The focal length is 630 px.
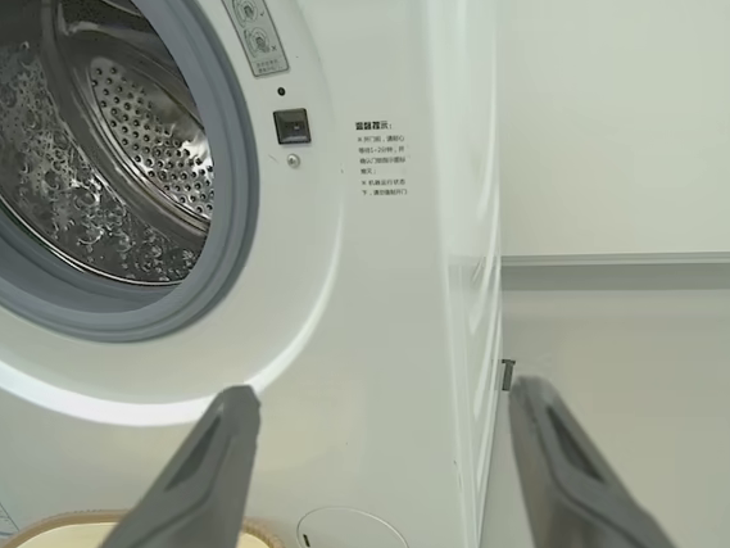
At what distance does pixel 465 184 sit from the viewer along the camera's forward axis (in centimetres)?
45.7

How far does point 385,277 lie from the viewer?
42.5 cm

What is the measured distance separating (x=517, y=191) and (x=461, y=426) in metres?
0.627

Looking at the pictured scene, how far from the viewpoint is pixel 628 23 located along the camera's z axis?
35.46 inches

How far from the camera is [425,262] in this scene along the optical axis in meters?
0.412

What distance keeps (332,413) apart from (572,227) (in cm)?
69.1

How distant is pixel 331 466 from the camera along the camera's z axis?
20.58 inches

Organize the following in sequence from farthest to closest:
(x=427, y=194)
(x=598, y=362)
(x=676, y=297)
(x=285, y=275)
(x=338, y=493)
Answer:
(x=676, y=297) > (x=598, y=362) > (x=338, y=493) > (x=285, y=275) > (x=427, y=194)

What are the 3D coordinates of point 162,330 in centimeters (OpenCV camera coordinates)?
(-16.5, 4.6, 52.0)

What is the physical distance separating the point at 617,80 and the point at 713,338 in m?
0.407

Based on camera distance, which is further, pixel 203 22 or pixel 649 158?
pixel 649 158

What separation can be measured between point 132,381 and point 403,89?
358 mm

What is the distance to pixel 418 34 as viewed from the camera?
351 mm

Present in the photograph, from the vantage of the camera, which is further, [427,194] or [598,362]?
[598,362]

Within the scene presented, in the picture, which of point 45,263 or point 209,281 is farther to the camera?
point 45,263

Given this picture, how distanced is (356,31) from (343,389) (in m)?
0.252

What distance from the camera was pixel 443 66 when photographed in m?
0.375

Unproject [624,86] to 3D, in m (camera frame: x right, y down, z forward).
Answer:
(0.379, -0.275, 0.937)

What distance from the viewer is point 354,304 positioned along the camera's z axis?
441mm

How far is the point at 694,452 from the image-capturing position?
72.9 centimetres

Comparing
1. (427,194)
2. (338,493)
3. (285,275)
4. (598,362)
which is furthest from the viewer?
(598,362)

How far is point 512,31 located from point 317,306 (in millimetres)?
656

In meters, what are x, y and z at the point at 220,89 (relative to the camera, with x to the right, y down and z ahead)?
(-0.091, -0.115, 0.407)
